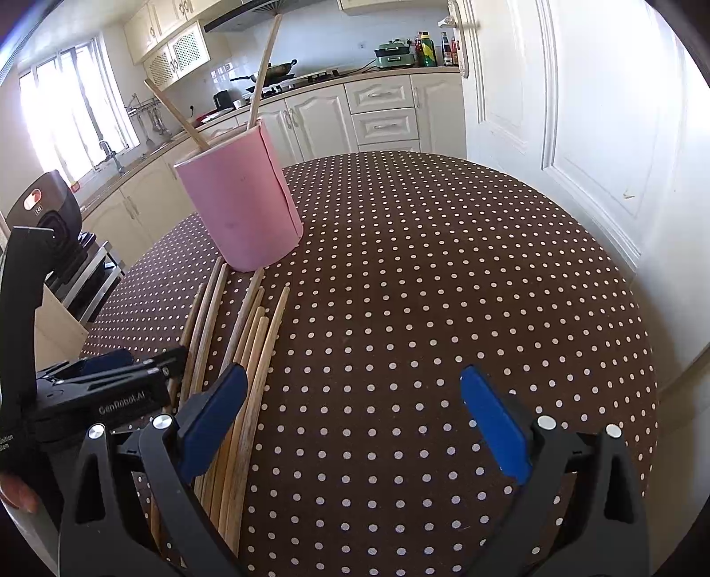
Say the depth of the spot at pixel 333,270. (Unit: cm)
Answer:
19 cm
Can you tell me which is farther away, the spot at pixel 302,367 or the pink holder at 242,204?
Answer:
The pink holder at 242,204
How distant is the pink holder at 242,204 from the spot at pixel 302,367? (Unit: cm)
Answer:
12 cm
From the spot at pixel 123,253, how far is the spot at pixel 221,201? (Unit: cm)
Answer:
148 cm
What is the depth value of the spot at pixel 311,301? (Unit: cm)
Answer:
18 cm
